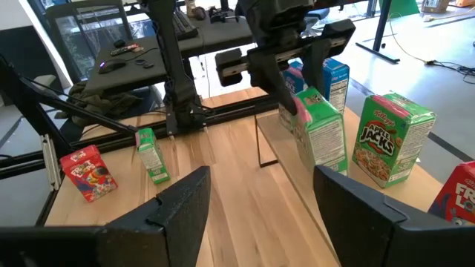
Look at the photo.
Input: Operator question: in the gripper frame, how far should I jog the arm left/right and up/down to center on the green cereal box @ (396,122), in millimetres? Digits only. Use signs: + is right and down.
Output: 181, 36
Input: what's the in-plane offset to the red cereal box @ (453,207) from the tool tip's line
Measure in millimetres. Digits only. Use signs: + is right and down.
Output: 201, 98
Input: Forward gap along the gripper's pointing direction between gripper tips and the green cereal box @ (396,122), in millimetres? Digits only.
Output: 187
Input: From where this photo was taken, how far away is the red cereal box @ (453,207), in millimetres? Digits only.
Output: 239
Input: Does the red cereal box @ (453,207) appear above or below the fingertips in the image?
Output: below
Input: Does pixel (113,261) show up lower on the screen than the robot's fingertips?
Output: yes
